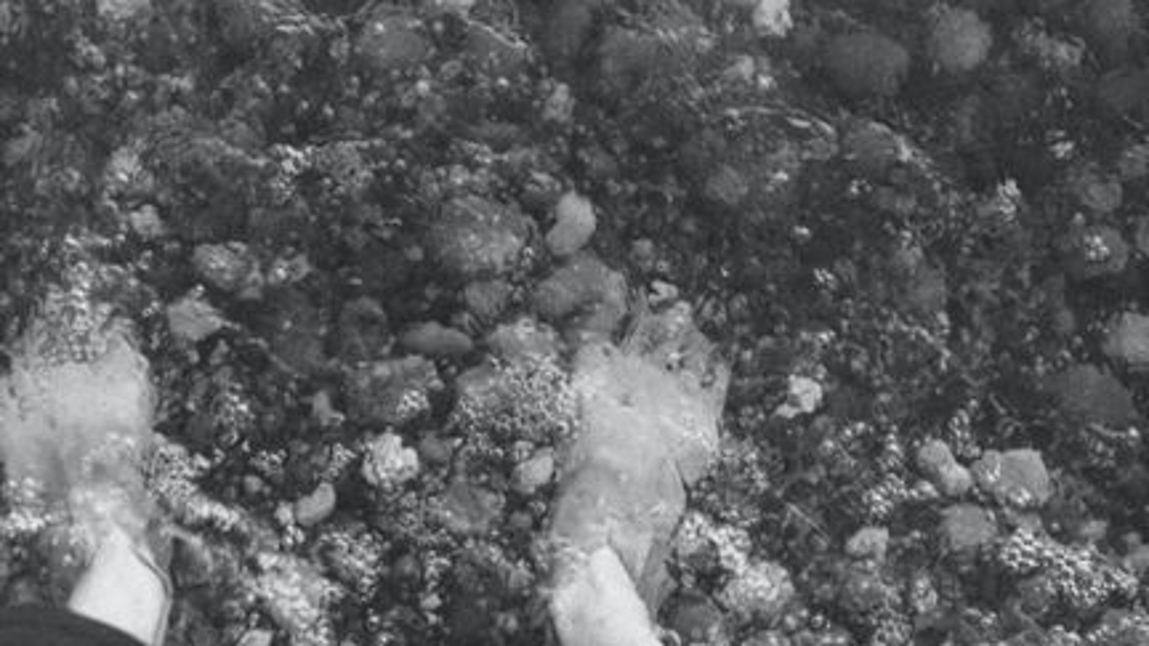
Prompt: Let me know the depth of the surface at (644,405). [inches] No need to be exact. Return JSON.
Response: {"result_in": 55}

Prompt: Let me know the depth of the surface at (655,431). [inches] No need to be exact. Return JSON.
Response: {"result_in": 55}

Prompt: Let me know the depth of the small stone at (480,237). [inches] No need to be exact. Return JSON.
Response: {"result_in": 55}

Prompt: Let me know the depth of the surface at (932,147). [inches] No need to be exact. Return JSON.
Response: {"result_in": 56}

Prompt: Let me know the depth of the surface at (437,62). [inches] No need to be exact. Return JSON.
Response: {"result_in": 56}

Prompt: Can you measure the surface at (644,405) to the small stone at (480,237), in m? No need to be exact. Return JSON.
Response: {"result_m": 0.15}

